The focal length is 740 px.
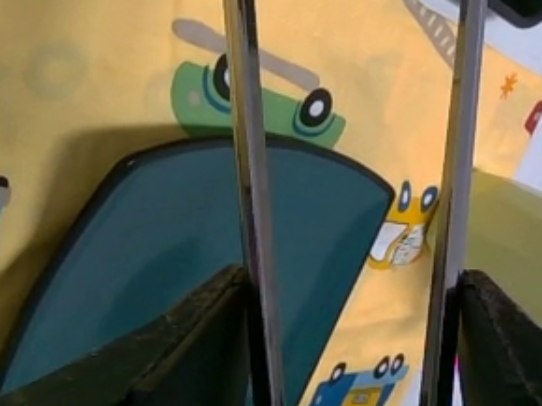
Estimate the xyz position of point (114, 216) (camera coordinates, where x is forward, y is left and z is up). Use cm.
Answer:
(23.7, 4.7, -0.4)

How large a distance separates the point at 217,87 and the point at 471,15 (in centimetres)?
14.5

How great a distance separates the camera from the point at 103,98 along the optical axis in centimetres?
24.1

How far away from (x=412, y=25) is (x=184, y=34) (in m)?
0.133

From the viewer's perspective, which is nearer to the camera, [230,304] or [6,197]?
[230,304]

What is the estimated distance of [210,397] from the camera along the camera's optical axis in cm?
11.4

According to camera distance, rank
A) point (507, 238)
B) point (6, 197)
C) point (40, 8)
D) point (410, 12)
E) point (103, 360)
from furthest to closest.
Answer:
point (507, 238) > point (410, 12) > point (6, 197) > point (40, 8) > point (103, 360)

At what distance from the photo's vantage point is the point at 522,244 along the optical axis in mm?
408

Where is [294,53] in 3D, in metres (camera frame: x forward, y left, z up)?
(0.291, -0.010, 0.059)

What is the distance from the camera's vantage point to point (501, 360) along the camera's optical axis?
9.2cm

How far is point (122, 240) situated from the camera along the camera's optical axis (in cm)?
24.6

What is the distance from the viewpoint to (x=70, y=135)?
0.239 m

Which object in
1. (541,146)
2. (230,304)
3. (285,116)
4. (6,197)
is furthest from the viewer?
(541,146)

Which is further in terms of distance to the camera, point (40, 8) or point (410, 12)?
point (410, 12)

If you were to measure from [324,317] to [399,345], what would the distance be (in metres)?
0.155

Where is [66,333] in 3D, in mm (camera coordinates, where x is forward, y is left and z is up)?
(249, 65, -42)

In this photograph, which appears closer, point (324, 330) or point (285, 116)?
point (285, 116)

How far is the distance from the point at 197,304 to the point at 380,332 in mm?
369

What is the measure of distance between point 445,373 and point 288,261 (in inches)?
7.64

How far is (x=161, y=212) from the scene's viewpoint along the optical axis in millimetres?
253

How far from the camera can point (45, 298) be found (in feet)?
0.770

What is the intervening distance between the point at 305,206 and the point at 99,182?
9.2cm

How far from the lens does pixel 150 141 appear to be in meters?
0.261
